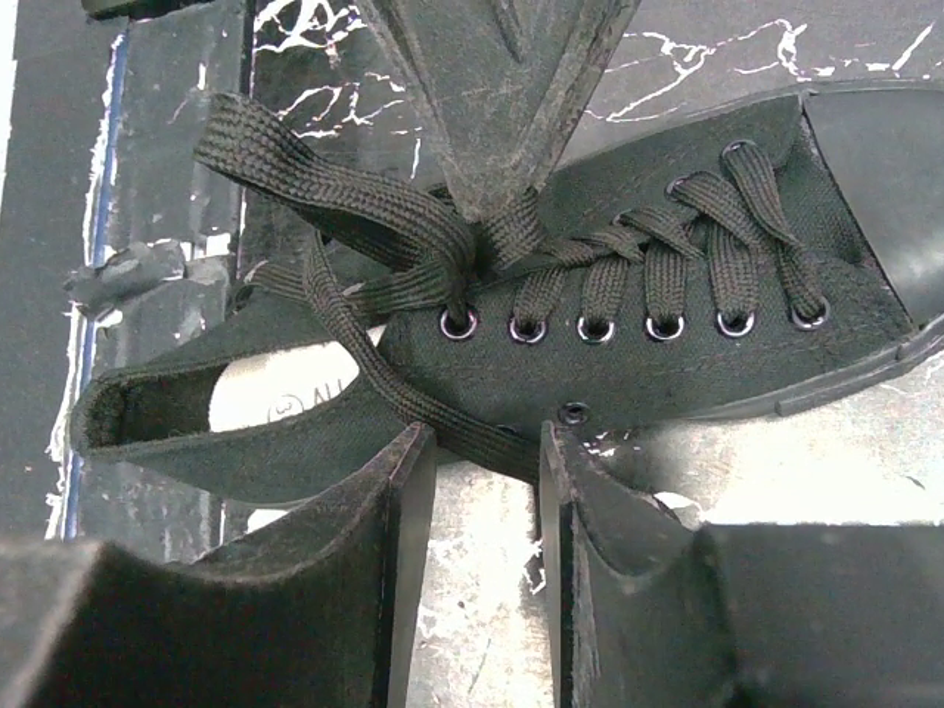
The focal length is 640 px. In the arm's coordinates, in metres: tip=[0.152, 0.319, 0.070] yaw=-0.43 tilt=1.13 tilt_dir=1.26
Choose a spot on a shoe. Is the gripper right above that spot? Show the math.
Shoe: pixel (804, 235)
Where the gripper would land: (496, 441)
Gap right in the image ~ 0.077 m
Gap up in the image ~ 0.048 m
Image right, in the arm's axes = (cos(yaw), sin(yaw)) = (cos(-0.43), sin(-0.43)) = (0.909, -0.417)
Image up, in the arm's axes = (-sin(yaw), cos(yaw)) = (0.417, 0.909)
Move = gap right * image right + gap up * image up = 0.077 * (0.909, -0.417) + 0.048 * (0.417, 0.909) = (0.090, 0.012) m
Target = tip + move = (0.152, 0.319) + (0.090, 0.012) = (0.242, 0.331) m
Distance to move = sqrt(0.090**2 + 0.012**2) = 0.091 m
Lined up (within 0.02 m)? 0.091 >= 0.02, so no
